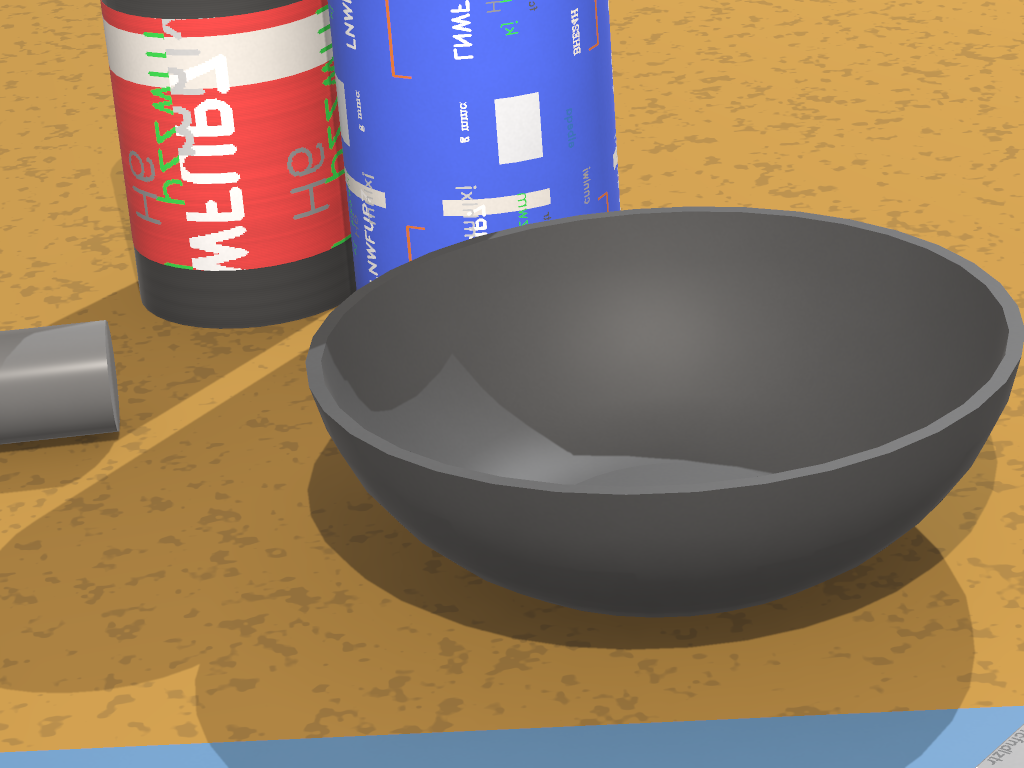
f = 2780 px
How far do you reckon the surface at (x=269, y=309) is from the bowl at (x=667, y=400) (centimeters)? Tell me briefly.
My estimate is 12.1 cm.
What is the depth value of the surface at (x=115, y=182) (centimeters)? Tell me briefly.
Maybe 76.6 cm.
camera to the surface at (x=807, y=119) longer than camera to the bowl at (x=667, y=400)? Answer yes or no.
yes
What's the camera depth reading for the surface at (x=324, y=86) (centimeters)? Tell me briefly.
Somewhere near 65.2 cm.
